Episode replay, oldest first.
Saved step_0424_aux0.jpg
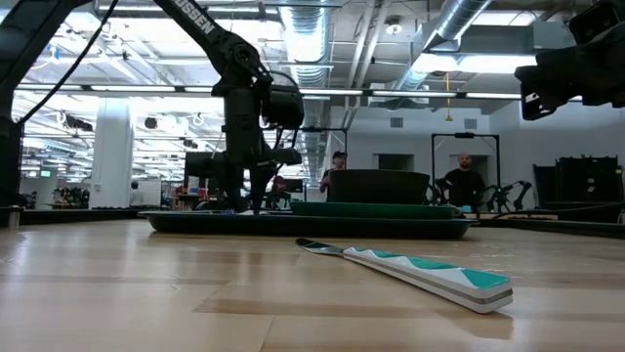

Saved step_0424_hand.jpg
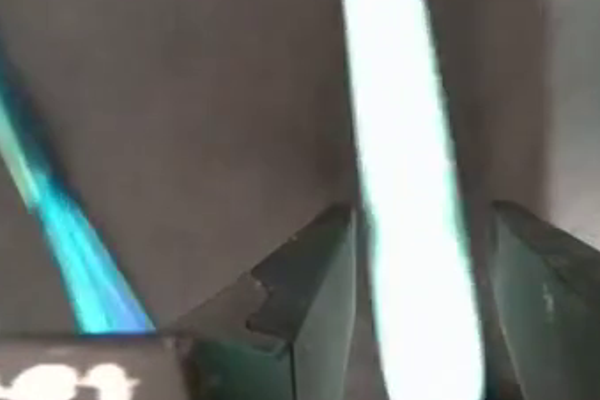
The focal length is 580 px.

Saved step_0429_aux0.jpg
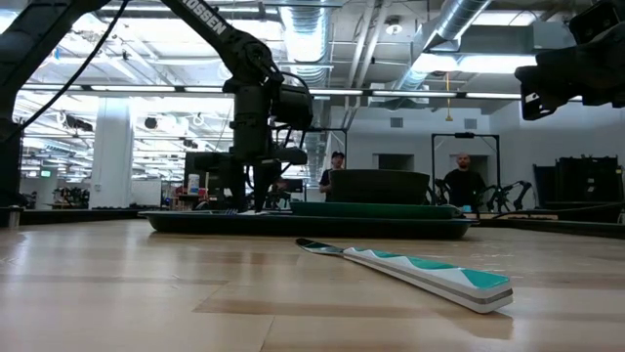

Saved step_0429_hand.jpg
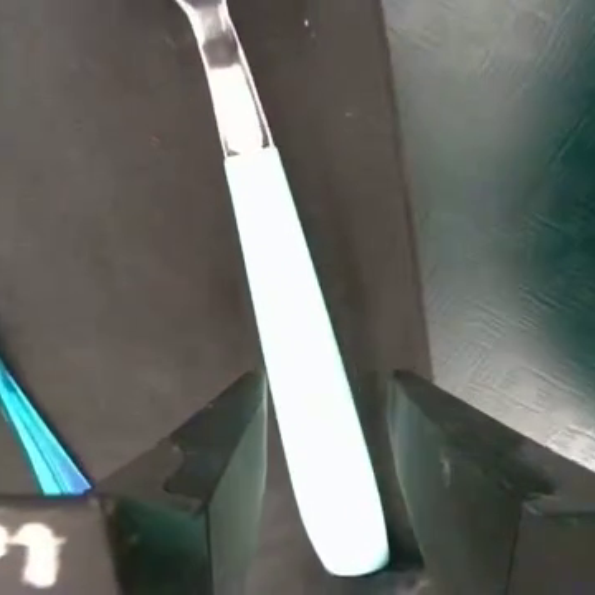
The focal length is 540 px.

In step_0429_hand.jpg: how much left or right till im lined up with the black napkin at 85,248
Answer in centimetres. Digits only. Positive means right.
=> -5.4
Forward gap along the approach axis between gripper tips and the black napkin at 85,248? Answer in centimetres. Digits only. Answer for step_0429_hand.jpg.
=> 1.8
